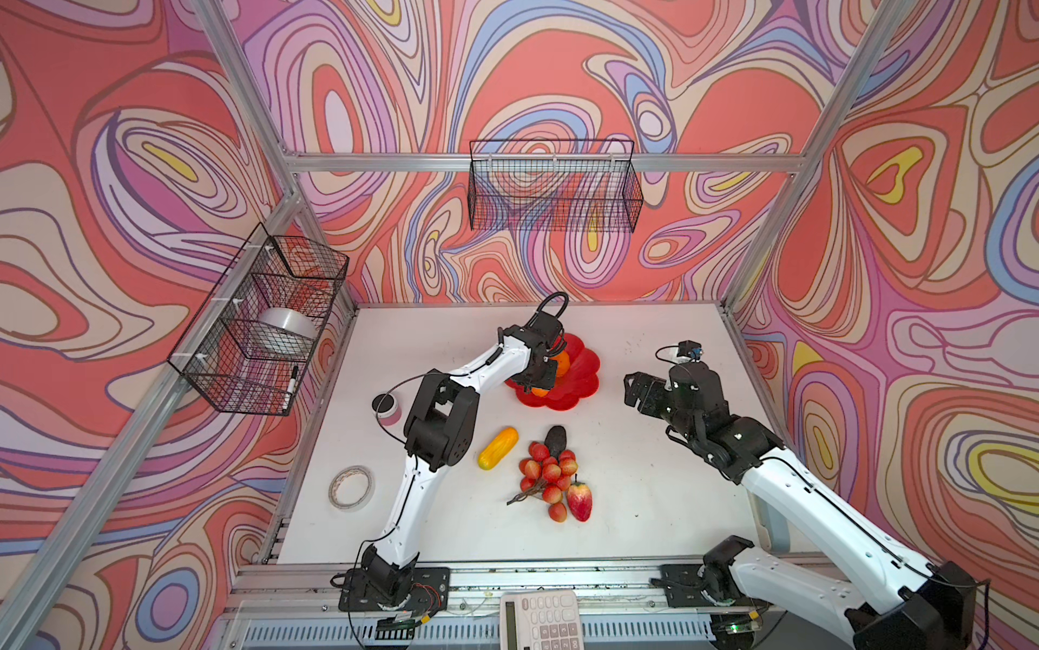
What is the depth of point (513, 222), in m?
1.074
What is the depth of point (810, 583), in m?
0.534
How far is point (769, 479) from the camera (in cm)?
49.5
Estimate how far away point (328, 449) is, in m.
0.954
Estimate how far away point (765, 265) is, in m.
1.109
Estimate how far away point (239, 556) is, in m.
0.773
